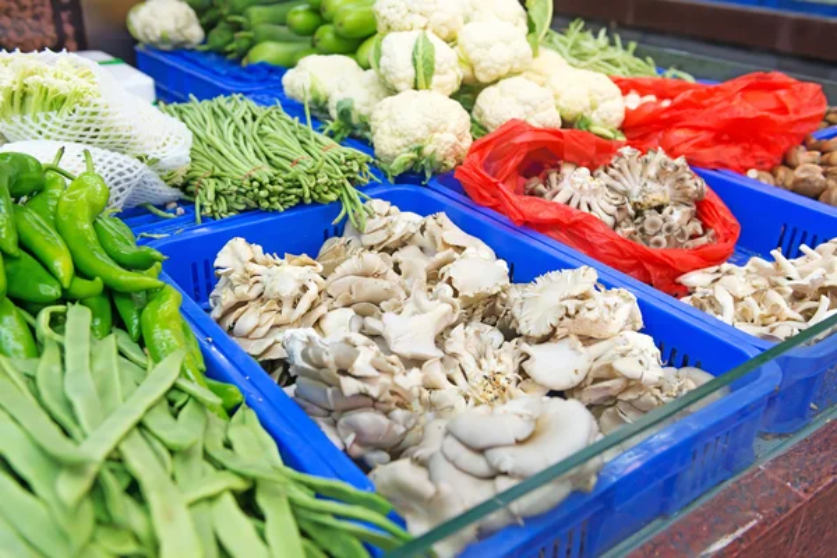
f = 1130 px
how far between the bundle of green beans located at (x=264, y=159) and the green pepper located at (x=85, y=233)
(Unit: centimetres) Format: JSON Answer: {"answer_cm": 44.2}
depth of the green pepper located at (x=85, y=233)
(Unit: centimetres) Format: JSON Answer: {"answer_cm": 110.1}
For the green bean located at (x=119, y=427) and the bundle of green beans located at (x=264, y=159), which is farther from the camera? Format: JSON Answer: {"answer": "bundle of green beans"}
